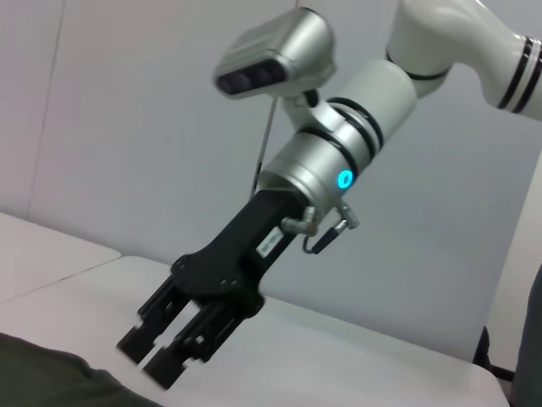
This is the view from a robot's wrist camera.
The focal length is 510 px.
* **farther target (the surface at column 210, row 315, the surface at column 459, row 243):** The surface at column 459, row 243.
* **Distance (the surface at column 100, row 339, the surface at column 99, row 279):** 18.0 cm.
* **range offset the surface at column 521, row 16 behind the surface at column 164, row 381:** 34.5 cm.
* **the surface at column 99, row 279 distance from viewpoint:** 71.2 cm.
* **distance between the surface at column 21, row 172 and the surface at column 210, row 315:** 67.5 cm.
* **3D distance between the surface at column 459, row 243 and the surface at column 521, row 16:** 31.9 cm.
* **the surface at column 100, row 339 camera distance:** 54.5 cm.
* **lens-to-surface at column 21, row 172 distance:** 90.0 cm.
